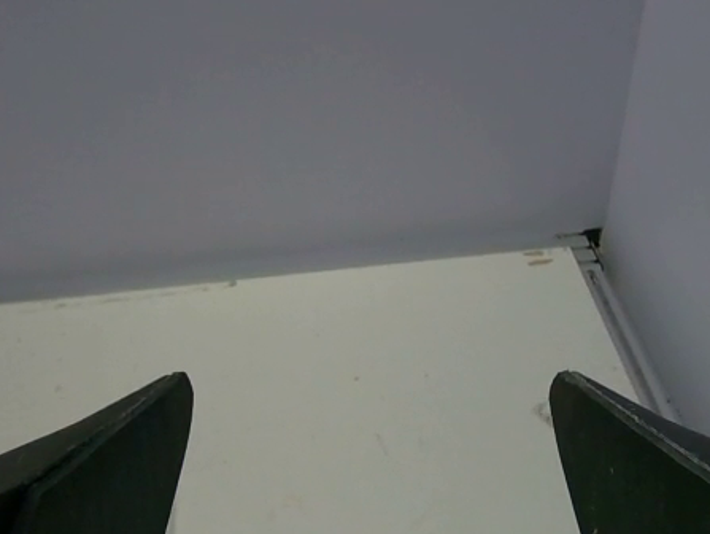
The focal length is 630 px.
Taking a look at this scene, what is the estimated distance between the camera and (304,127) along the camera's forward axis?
0.739 metres

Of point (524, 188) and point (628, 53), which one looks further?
point (524, 188)

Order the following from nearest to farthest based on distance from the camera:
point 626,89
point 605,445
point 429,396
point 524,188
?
point 605,445 < point 429,396 < point 626,89 < point 524,188

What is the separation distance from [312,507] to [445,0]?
523 mm

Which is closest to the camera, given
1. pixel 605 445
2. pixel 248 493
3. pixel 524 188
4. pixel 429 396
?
pixel 605 445

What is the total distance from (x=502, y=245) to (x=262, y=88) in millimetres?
374

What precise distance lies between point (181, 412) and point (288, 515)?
468mm

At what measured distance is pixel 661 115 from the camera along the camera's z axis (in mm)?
642

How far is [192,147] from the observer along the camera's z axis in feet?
2.461

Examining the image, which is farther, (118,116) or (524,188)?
(524,188)

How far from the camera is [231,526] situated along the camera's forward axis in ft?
1.853

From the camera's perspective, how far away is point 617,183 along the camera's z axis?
78.1cm

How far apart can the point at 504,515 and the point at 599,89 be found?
485mm

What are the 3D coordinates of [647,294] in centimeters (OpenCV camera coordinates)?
(33.9, 3.2, 71.1)

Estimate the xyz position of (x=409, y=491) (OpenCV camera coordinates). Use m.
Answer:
(0.050, 0.208, 0.572)

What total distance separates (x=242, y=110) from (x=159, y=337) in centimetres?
28.9

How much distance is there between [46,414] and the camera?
0.691 m

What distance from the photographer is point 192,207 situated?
0.804m

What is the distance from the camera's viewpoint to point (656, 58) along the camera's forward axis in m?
0.641

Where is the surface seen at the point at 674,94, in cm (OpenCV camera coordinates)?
(31.8, -17.2, 61.1)

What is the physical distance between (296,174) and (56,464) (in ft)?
2.309

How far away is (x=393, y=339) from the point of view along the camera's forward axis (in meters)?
0.721

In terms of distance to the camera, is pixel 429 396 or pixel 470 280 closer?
pixel 429 396
